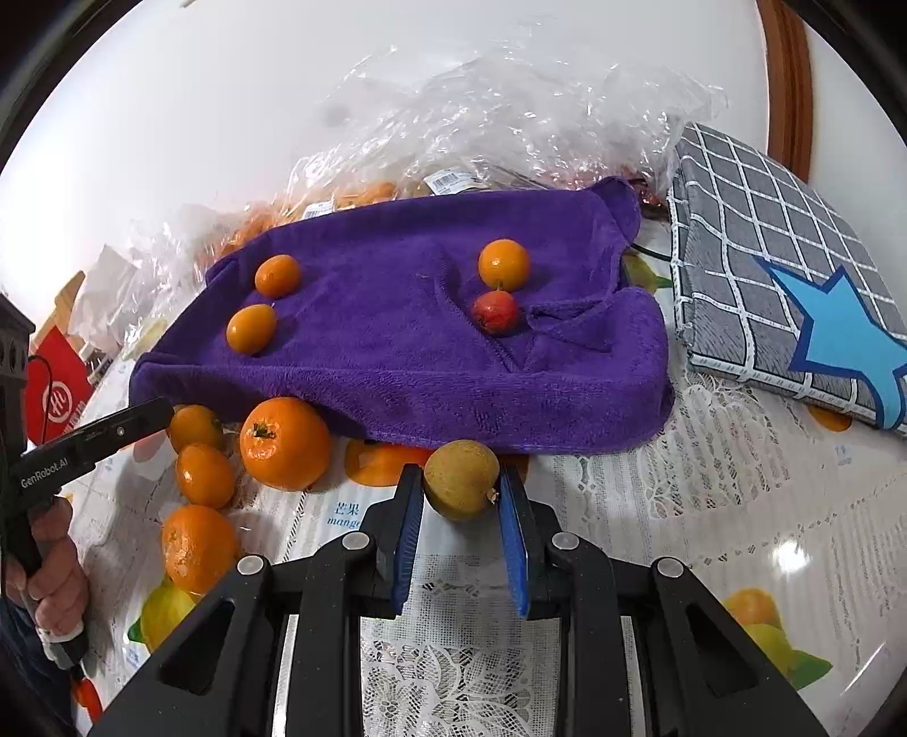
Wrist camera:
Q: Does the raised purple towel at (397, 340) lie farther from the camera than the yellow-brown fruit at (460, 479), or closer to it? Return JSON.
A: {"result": "farther"}
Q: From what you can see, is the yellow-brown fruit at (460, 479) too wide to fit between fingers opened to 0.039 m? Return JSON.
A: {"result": false}
